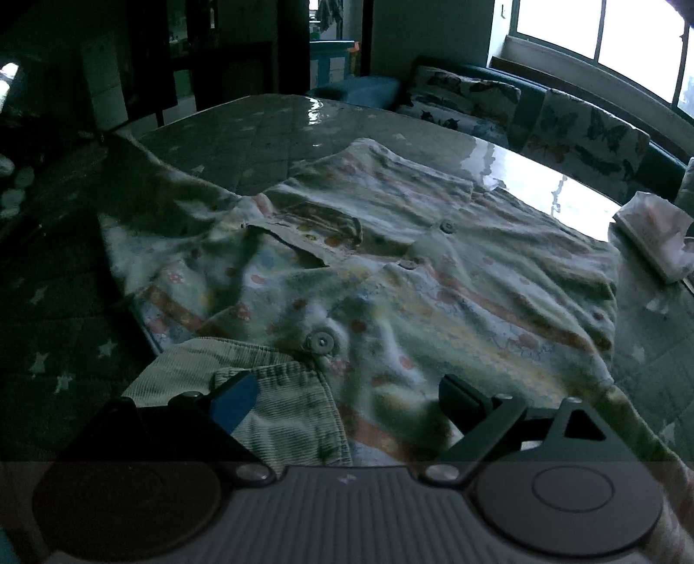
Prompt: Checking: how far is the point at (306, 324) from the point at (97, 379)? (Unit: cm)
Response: 14 centimetres

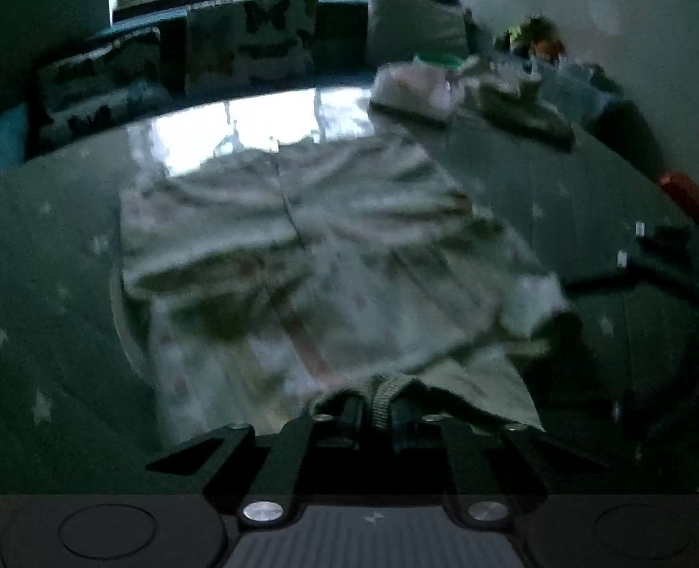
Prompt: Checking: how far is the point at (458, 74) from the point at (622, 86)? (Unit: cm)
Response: 138 centimetres

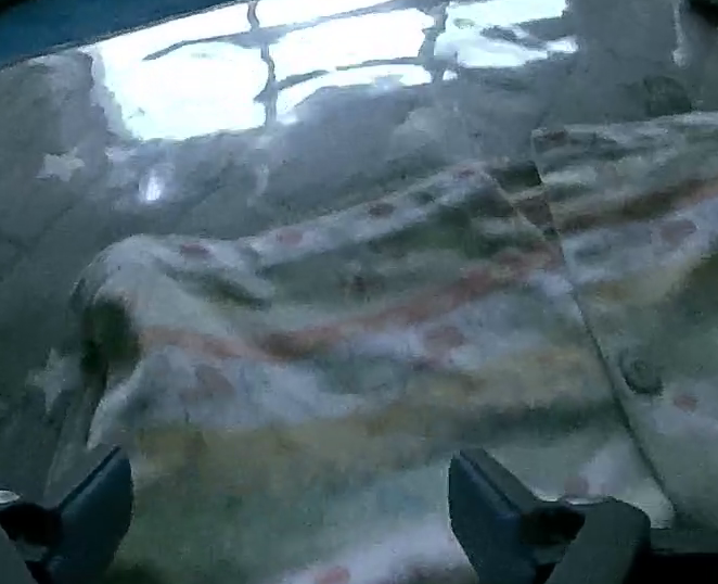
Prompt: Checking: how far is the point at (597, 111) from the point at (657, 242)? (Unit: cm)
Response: 8 centimetres

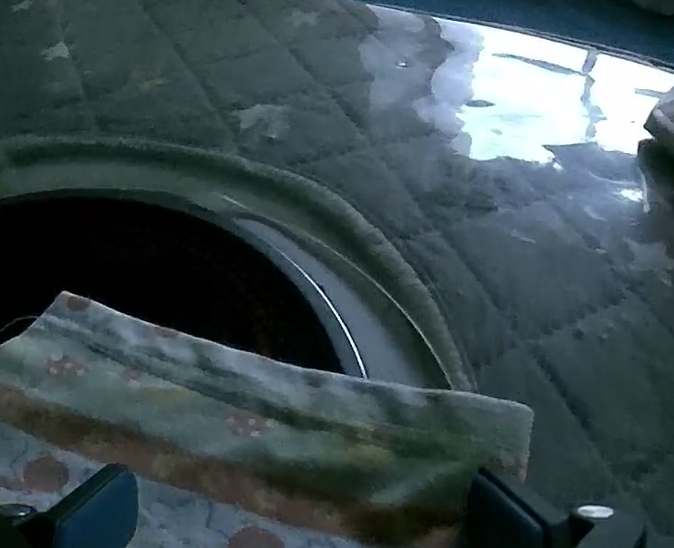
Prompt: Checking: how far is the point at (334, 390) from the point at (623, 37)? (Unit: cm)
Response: 125 centimetres

